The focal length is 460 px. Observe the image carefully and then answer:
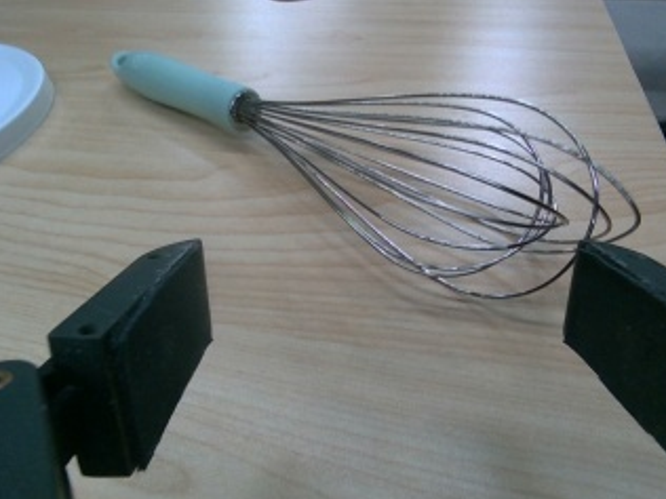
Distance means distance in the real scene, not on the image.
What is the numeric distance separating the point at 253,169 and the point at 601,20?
0.893 ft

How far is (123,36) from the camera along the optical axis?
35.3cm

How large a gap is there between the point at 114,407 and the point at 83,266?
130 mm

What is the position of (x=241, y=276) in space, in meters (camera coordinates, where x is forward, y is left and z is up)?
(0.168, 0.033, -0.010)

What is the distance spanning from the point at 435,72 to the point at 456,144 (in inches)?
3.05

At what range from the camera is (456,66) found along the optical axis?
0.902 ft

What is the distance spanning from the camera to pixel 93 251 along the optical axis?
7.26 inches

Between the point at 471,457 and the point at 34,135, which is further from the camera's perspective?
the point at 34,135

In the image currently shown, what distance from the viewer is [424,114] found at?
0.778 feet

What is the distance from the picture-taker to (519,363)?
0.435 feet

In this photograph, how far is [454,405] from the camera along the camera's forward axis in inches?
4.94

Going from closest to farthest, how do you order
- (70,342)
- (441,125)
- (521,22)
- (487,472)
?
(70,342) < (487,472) < (441,125) < (521,22)

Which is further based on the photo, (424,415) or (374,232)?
(374,232)

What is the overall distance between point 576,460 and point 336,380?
0.067 meters

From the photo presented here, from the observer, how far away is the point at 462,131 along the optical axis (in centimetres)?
22.3

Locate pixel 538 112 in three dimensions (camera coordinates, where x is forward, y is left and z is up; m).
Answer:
(0.231, -0.107, 0.071)

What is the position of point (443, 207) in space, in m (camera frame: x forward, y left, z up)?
(0.185, -0.045, 0.017)

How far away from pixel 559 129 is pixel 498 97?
36mm

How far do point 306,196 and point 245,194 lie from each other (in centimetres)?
2.7

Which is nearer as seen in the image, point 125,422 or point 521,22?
point 125,422

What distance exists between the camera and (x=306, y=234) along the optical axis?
180mm

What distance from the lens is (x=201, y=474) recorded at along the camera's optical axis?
0.395 ft

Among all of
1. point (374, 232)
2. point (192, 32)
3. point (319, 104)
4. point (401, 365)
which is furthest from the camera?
point (192, 32)
